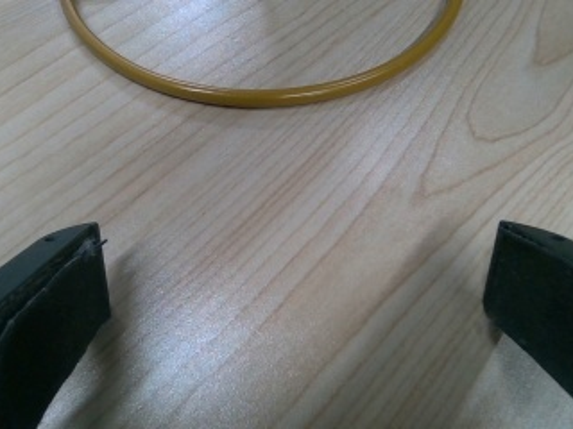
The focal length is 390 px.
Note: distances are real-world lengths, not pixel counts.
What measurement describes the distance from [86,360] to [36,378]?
1.07 inches

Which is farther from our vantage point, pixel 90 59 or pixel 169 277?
pixel 90 59

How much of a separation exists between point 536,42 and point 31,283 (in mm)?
169

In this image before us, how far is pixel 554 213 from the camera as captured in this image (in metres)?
0.112

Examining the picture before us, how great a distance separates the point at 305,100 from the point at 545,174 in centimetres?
7.3

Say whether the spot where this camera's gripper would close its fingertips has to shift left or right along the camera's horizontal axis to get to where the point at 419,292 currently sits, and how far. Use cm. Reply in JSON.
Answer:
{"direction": "right", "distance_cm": 3.3}

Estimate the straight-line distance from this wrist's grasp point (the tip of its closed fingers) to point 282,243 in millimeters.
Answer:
11

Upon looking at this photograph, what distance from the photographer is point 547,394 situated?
91mm

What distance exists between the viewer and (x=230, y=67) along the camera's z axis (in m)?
0.130

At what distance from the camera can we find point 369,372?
9.1 centimetres

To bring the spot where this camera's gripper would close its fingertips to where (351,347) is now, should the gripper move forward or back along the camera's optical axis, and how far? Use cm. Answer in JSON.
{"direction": "back", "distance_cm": 2.1}

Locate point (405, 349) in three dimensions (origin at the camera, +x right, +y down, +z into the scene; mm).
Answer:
(28, 32, 93)

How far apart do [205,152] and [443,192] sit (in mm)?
69

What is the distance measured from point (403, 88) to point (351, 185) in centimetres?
4.2

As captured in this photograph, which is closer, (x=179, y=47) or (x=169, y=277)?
(x=169, y=277)

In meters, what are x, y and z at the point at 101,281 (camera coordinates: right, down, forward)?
(-0.040, 0.014, 0.080)

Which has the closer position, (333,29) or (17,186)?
(17,186)

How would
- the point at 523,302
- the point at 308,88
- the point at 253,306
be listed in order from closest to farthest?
1. the point at 523,302
2. the point at 253,306
3. the point at 308,88

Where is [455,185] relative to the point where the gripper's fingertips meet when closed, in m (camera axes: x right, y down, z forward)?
(0.048, -0.016, 0.001)

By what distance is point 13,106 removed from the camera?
0.118 metres

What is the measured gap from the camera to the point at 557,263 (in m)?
0.067

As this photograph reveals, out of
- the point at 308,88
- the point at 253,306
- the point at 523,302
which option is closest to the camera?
the point at 523,302

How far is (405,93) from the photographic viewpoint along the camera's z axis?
12.9cm

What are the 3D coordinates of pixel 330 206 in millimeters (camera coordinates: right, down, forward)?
(12, -2, 109)

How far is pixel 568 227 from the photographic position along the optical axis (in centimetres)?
11.1

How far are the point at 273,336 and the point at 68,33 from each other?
129 millimetres

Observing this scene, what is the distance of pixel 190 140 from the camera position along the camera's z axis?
4.58 inches
